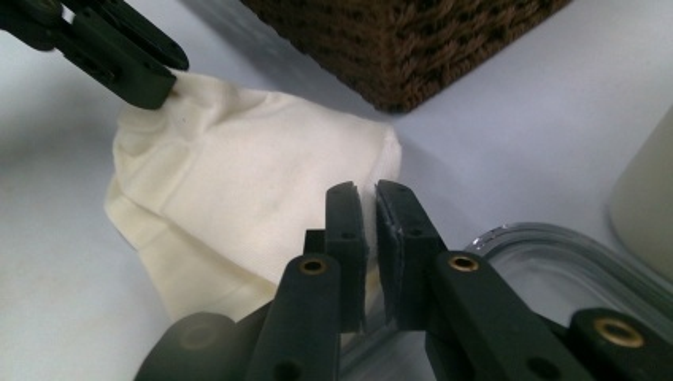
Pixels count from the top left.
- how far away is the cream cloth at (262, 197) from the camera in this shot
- Around 126 mm.
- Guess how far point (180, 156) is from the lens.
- Estimated at 142 mm.
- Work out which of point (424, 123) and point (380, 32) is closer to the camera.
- Looks like point (380, 32).
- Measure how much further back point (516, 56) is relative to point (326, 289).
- Around 119 mm, I think.
